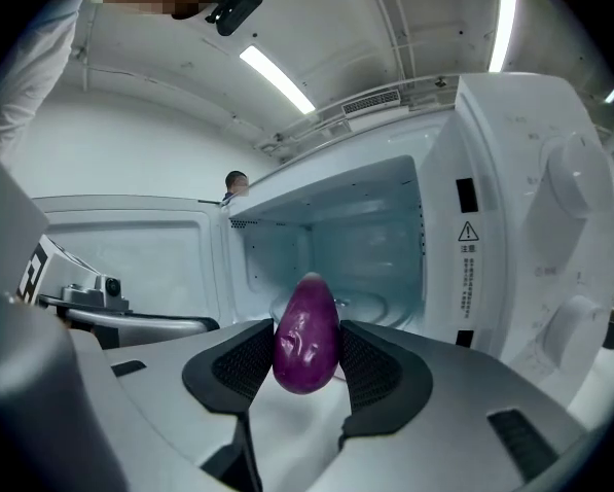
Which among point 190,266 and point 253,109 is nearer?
point 190,266

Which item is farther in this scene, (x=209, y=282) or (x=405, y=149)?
(x=209, y=282)

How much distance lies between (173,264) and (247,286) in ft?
0.47

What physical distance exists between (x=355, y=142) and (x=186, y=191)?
2392mm

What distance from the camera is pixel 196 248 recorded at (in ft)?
0.76

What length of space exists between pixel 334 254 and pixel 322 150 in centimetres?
33.9

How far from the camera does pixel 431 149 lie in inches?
3.03

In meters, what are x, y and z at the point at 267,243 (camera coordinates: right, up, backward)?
(-0.091, 0.006, -0.353)

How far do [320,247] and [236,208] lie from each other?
0.28 m

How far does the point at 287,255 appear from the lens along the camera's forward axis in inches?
16.23

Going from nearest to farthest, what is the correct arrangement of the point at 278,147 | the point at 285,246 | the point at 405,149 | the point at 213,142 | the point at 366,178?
the point at 405,149
the point at 366,178
the point at 285,246
the point at 213,142
the point at 278,147

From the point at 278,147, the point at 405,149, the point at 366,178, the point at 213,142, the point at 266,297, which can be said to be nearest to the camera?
the point at 405,149

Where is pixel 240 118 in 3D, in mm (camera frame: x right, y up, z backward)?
(-1007, 1913, -1833)

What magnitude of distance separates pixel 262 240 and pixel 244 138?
10.027 ft

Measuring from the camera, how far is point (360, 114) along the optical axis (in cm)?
184.2

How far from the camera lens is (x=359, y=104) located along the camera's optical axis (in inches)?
66.20

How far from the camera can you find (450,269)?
0.253 ft

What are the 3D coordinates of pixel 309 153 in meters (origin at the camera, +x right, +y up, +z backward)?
(0.002, 0.091, -0.139)

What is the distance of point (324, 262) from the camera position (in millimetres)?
464

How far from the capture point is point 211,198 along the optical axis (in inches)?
79.24

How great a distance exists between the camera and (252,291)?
1.001 ft

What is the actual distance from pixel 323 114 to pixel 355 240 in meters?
2.86

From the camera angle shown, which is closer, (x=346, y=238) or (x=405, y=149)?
(x=405, y=149)
